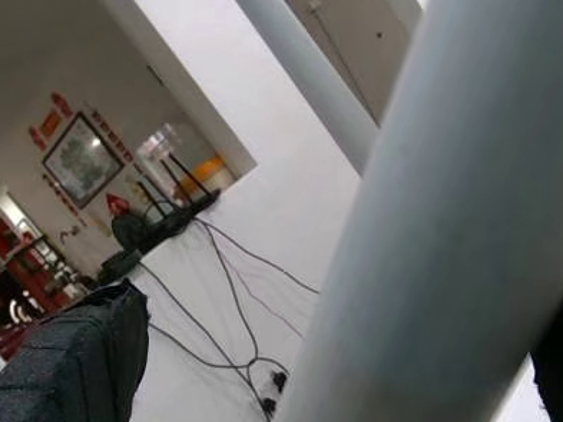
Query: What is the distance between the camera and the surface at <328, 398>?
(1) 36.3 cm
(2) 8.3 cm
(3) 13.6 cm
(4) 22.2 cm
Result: 2
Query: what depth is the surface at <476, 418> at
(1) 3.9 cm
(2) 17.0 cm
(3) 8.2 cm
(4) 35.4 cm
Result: 3
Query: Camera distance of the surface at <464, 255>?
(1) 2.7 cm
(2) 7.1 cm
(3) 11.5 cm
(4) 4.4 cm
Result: 2
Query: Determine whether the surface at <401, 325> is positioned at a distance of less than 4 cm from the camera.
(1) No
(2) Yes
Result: 1
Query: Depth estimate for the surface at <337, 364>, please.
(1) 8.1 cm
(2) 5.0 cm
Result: 1
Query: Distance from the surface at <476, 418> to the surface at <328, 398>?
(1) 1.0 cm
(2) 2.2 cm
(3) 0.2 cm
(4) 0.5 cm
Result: 2
